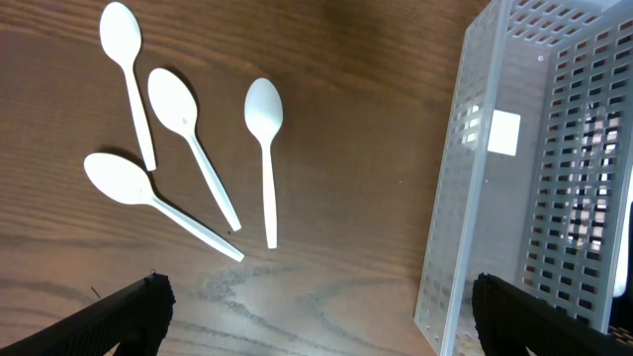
What up/down adjustment of the end effector, in its own frame, centers it on the white plastic spoon at (120, 30)? (Unit: cm) Number only. Use signs: + is up.
6.6
How far ahead, along the approach direction, is the white plastic spoon at (120, 30) from the gripper fingers? (Unit: cm) Number only.
26.9
Give the horizontal offset in the image from the fingertips to the white plastic spoon at (120, 30). (Unit: cm) Number only. Use signs: + is left.
19.3
